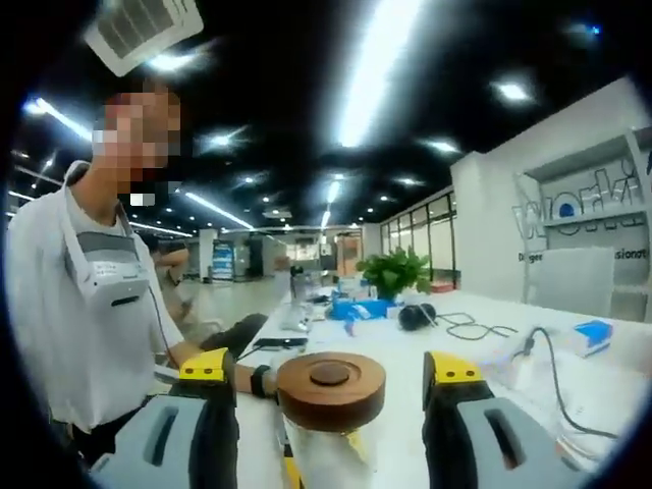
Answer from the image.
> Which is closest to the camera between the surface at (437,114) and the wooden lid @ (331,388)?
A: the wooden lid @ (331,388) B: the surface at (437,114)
A
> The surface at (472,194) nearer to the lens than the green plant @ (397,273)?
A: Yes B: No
B
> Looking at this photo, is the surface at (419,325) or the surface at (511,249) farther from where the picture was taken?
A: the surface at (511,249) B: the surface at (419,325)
A
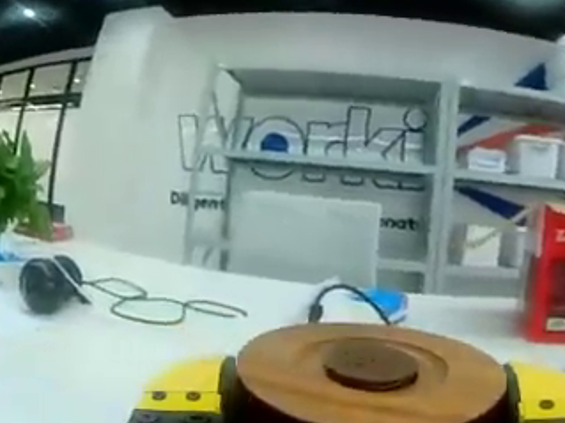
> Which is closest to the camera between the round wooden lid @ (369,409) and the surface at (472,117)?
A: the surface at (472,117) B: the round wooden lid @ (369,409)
B
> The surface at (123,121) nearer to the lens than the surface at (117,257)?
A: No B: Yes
A
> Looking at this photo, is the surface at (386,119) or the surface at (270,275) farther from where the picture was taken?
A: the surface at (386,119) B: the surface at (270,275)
A
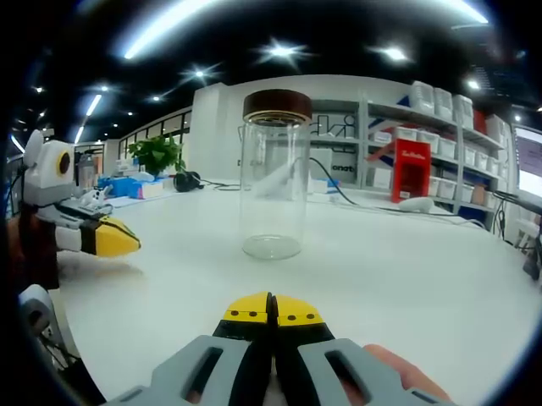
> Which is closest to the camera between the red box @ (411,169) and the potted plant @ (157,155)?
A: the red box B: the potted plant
A
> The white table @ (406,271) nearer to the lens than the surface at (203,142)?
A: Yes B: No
A
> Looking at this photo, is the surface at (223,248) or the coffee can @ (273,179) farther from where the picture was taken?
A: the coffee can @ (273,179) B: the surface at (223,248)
B
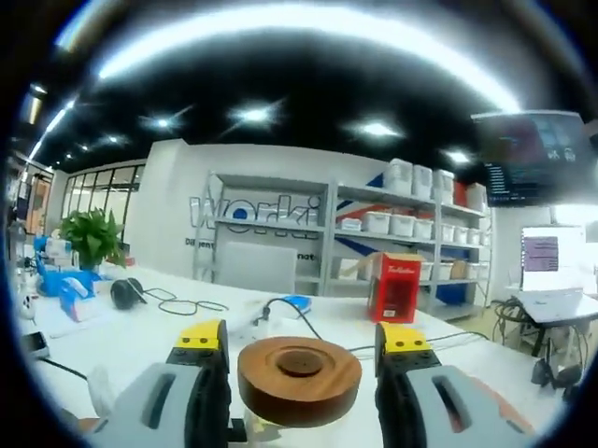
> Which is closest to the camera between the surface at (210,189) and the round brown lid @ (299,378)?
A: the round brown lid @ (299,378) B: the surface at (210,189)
A
